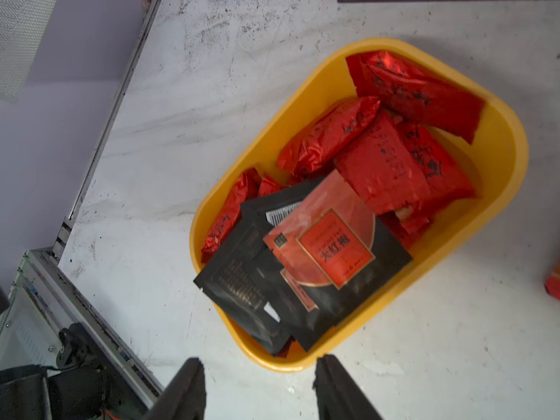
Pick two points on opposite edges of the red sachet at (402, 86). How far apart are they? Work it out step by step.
Physical span ≈ 10.6 cm
Opposite edges: (346, 60), (478, 122)
Span in pixels = √((478 − 346)² + (122 − 60)²) = 146 px
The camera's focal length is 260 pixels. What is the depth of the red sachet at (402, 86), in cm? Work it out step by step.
Distance = focal length × physical span ÷ span in pixels = 260 × 10.6 ÷ 146 = 18.9 cm
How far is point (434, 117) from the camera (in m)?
0.197
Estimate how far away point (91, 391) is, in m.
0.329
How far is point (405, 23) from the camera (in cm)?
25.4
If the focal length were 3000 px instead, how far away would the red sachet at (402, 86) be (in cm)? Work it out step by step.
Distance = focal length × physical span ÷ span in pixels = 3000 × 10.6 ÷ 146 = 217.8 cm
